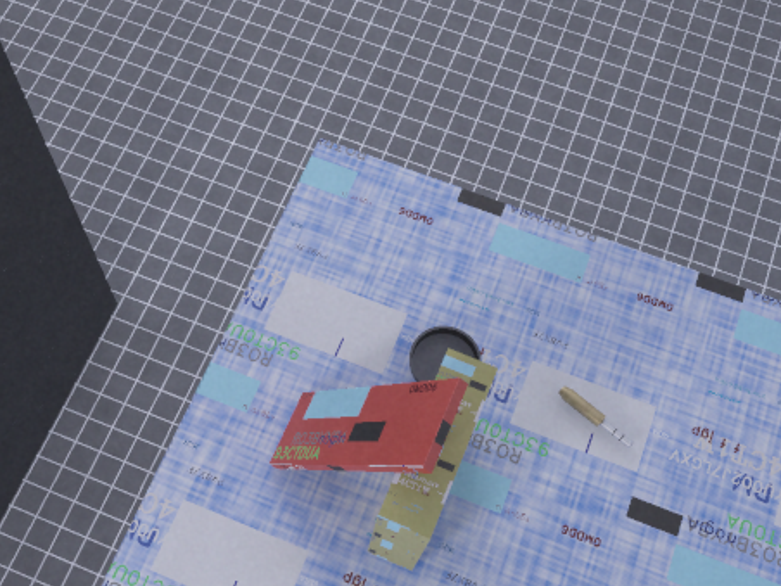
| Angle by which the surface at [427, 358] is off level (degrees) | 0° |
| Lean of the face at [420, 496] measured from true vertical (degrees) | 90° |
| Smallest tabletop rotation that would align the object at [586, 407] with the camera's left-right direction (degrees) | 41° |
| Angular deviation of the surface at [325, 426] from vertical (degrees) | 36° |
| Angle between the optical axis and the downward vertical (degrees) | 26° |
